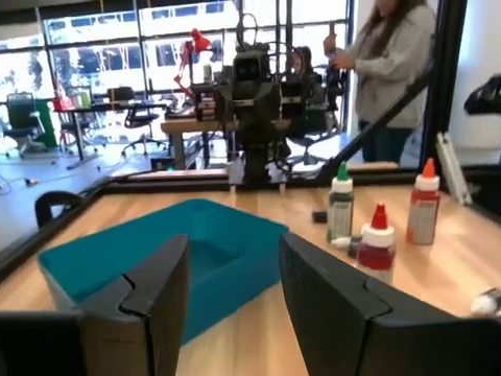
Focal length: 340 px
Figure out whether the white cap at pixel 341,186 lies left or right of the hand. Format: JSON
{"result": "right"}
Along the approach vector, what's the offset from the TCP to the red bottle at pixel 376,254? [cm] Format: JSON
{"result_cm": 18.7}
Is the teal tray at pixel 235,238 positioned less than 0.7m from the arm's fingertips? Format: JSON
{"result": true}
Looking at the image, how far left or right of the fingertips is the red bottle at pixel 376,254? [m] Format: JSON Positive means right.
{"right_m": 0.153}
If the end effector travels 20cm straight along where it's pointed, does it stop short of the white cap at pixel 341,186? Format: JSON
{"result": true}
